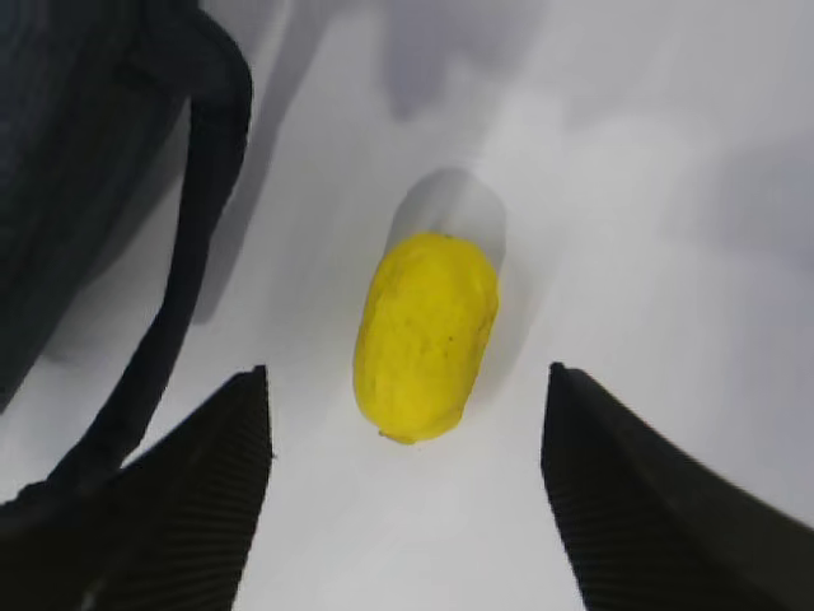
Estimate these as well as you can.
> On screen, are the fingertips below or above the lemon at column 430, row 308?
Below.
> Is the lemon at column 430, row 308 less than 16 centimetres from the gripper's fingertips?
Yes.
